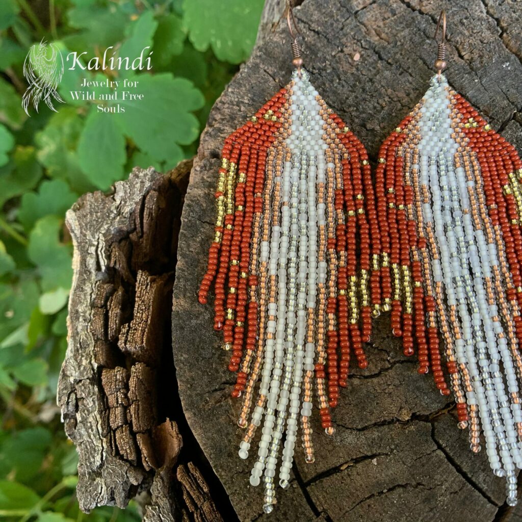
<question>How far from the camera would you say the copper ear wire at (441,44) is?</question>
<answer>17.7 cm.</answer>
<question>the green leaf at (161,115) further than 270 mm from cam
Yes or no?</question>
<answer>No.</answer>
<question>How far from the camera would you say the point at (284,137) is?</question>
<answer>18.3 cm.</answer>
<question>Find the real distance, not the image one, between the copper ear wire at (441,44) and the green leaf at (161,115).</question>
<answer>8.2 cm.</answer>
